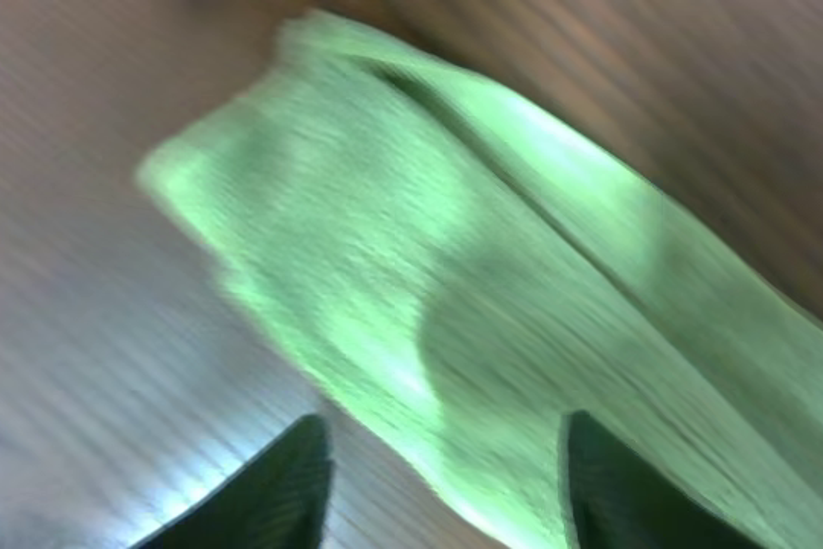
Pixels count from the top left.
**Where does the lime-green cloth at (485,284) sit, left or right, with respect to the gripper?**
right

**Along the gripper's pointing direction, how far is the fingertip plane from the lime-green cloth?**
88 millimeters

